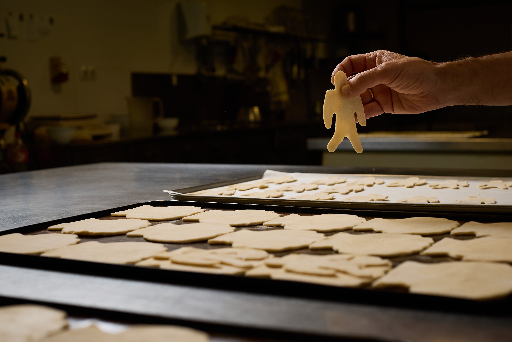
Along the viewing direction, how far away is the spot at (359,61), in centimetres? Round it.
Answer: 118 centimetres
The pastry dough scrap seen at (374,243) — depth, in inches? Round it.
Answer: 31 inches
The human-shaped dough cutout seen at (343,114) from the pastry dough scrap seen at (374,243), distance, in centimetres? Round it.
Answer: 39 centimetres
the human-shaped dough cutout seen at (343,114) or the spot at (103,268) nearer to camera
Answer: the spot at (103,268)
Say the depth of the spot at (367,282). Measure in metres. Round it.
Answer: 0.69 metres
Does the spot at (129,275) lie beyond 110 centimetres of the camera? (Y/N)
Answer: N
